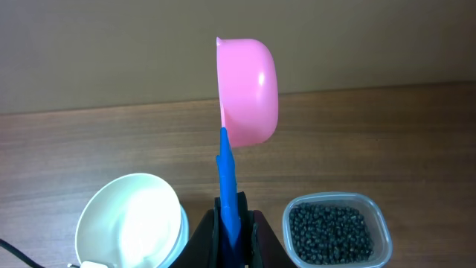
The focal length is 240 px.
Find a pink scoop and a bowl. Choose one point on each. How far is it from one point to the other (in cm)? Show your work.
Pink scoop: pixel (255, 112), depth ≈ 11.8 cm
Bowl: pixel (354, 200), depth ≈ 41.3 cm
Difference in the image plane ≈ 23.2 cm
Depth difference = 41.3 − 11.8 = 29.5 cm
Straight-line distance = √(difference in the image plane² + depth difference²) = √(23.2² + 29.5²) = 37.5 cm
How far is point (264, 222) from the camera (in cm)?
8.0
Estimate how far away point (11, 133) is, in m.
0.621
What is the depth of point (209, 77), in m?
0.577
